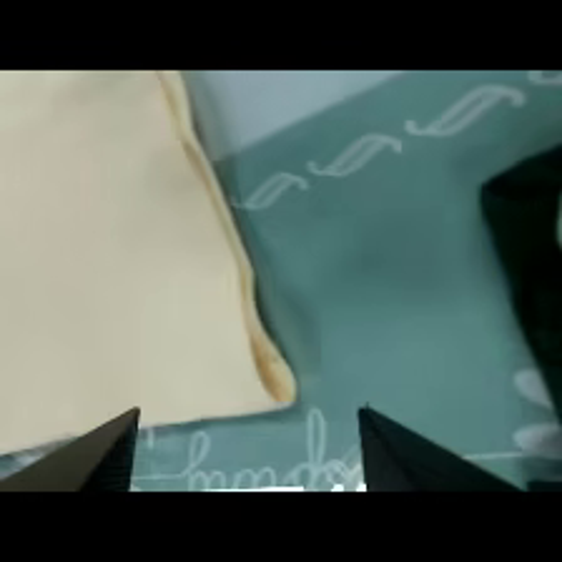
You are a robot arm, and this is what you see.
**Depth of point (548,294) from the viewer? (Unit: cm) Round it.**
18 cm.

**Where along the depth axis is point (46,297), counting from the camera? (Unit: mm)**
321 mm.

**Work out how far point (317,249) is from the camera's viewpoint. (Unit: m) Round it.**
0.22 m.

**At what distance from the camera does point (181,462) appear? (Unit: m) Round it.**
0.30 m.

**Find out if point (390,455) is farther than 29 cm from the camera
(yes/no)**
No.

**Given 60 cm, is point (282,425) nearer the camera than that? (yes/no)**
Yes.

